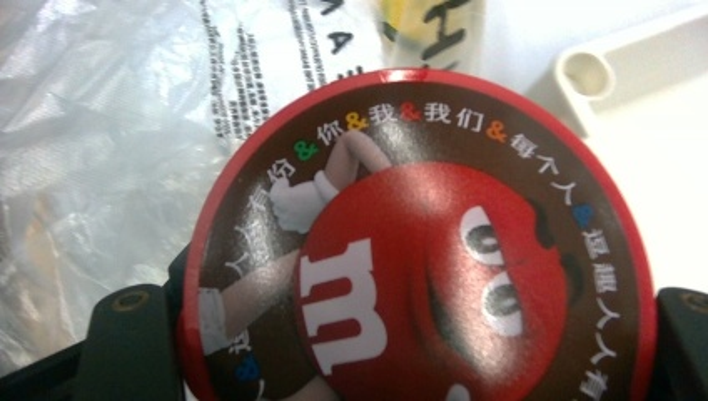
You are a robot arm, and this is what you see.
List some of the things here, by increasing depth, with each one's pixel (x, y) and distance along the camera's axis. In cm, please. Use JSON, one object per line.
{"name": "clear plastic bag", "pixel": [119, 119], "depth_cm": 14.2}
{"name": "white plastic part", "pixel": [638, 97], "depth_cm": 19.2}

